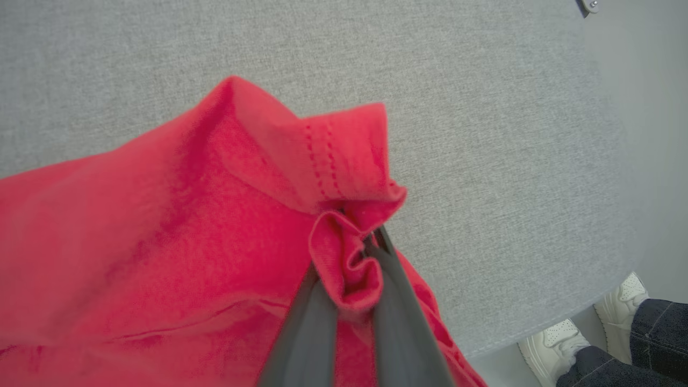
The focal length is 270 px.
What depth would a depth sensor at the camera report for the surface at (99,37)? Answer: The distance from the camera to the surface at (99,37) is 15.5 centimeters.
Say which is nearer to the lens: the surface at (115,80) or the surface at (627,260). Answer: In the depth comparison of the surface at (115,80) and the surface at (627,260), the closer one is the surface at (115,80).
Distance from camera to the surface at (198,23): does it exceed 7 centimeters? Answer yes or no. Answer: yes
In this picture, how far from the camera is the surface at (322,62)? Answer: Seen from the camera, the surface at (322,62) lies at a depth of 17.1 centimeters.
What distance separates the surface at (99,37) from the surface at (198,23)? Answer: Taking depth into account, the surface at (99,37) and the surface at (198,23) are 6.0 centimeters apart.
